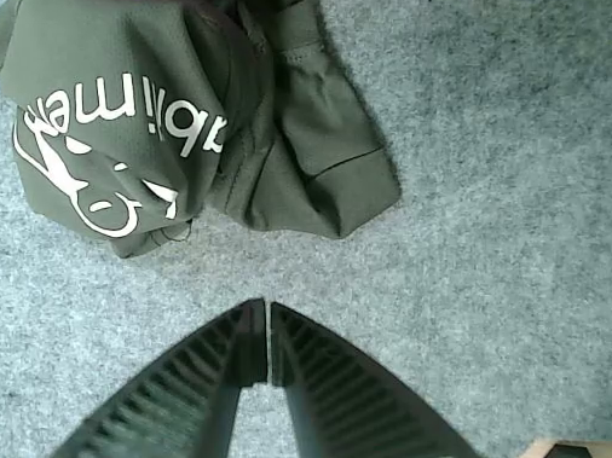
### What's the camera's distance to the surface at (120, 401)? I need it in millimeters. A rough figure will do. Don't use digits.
Ninety-five millimetres.

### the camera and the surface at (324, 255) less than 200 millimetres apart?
Nope.

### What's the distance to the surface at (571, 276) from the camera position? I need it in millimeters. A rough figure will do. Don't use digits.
Two hundred thirty-three millimetres.

